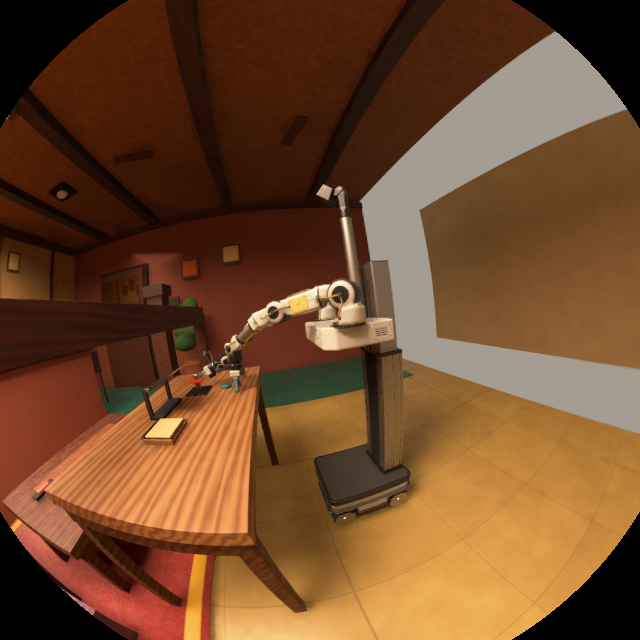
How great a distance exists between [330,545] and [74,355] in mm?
2819

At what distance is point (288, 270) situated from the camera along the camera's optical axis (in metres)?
4.03

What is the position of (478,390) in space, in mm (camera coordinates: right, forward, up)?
(1787, 2011, -795)

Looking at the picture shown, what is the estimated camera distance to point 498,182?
2545 millimetres

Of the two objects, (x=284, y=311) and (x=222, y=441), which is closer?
(x=222, y=441)

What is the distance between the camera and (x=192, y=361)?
3.09 metres

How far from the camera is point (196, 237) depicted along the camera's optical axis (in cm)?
359.7

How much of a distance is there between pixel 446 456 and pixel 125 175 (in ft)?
15.18

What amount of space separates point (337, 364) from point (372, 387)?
306.4cm

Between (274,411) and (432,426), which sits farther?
(274,411)

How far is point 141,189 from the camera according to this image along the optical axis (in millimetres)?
2247

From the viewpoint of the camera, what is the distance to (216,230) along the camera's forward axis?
3.68 m

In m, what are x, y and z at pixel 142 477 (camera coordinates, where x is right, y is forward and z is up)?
(-0.437, 0.331, -0.388)

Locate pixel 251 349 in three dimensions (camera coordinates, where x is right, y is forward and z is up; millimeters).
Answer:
(-1245, 3934, -536)

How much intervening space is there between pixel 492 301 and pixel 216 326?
5.16m

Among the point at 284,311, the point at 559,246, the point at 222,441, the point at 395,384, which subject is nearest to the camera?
the point at 222,441

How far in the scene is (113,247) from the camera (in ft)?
10.26

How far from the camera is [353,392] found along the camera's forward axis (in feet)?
8.88

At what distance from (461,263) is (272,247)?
152.35 inches

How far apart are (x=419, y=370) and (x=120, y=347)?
539.1 cm

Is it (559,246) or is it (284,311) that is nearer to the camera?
(284,311)

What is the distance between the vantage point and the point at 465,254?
12.587 feet

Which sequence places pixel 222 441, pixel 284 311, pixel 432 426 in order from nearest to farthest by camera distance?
pixel 222 441 < pixel 284 311 < pixel 432 426
